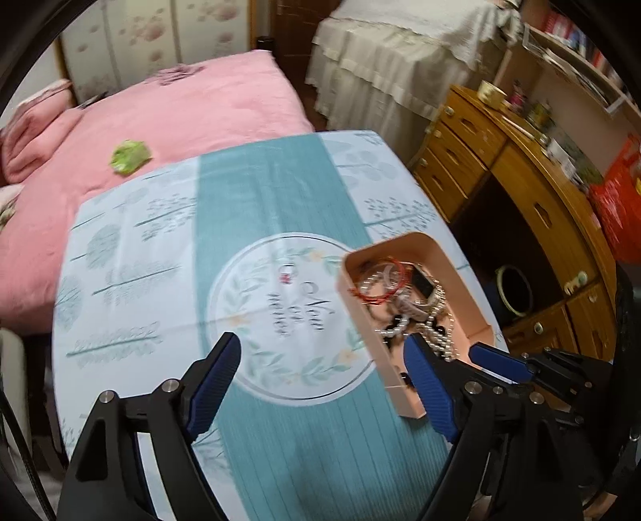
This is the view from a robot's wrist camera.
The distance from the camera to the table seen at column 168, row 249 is 0.292 m.
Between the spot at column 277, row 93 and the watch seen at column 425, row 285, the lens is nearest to the watch seen at column 425, row 285.
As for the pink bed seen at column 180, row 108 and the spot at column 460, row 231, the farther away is the spot at column 460, row 231.
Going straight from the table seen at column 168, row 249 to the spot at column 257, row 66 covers 1.327 m.
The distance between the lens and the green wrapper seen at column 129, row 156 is 0.496 m.
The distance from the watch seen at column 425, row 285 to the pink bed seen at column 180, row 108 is 1.082 m.
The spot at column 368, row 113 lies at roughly 1.106 m from the camera.
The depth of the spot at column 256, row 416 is 0.212 m.
